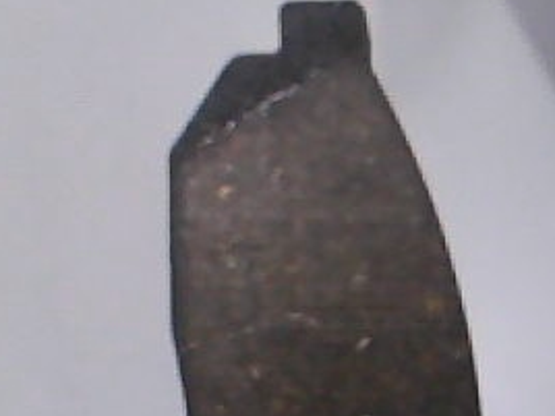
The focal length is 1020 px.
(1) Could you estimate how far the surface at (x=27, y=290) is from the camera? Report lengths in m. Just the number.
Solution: 1.31
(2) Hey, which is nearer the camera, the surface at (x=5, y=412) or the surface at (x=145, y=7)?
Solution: surface at (x=5, y=412)
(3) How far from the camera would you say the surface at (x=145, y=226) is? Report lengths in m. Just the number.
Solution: 1.40
